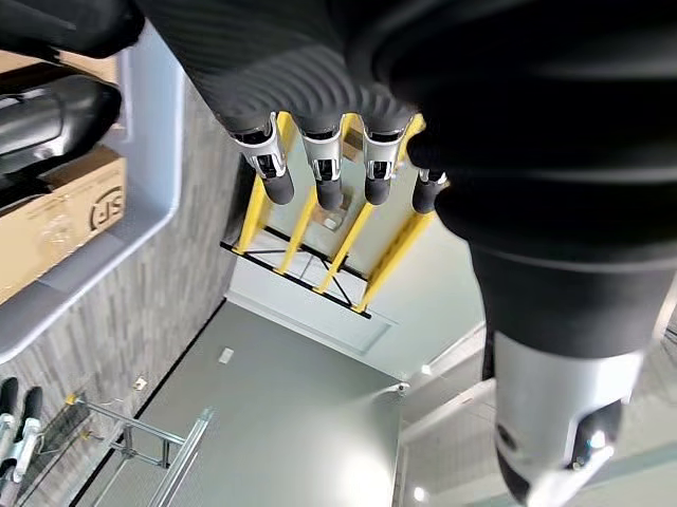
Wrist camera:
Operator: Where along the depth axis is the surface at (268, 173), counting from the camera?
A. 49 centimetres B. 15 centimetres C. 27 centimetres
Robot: B
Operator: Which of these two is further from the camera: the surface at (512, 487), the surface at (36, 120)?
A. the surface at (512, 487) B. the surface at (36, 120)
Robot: B
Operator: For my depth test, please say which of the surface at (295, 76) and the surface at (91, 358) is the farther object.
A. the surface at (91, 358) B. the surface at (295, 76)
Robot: A
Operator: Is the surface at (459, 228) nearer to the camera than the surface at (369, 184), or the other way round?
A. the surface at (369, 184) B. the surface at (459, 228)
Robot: B
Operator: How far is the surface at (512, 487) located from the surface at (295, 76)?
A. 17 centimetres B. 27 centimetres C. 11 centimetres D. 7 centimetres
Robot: C
